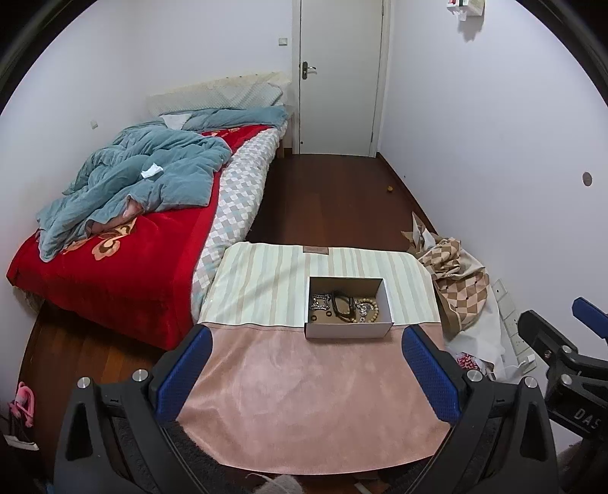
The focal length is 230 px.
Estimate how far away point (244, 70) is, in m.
1.669
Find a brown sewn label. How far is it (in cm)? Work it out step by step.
Pixel: (307, 249)
Edge pixels: (302, 249), (329, 251)
Apparent size = √((329 − 302)² + (251 − 249)²) = 27 px
True size ≈ 7.6 cm
Depth = focal length × true size ÷ apparent size = 230 × 7.6 ÷ 27 = 64.7 cm
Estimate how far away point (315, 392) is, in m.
0.402
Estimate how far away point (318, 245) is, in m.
1.374
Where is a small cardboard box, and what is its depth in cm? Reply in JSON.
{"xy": [332, 328], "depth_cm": 45.0}
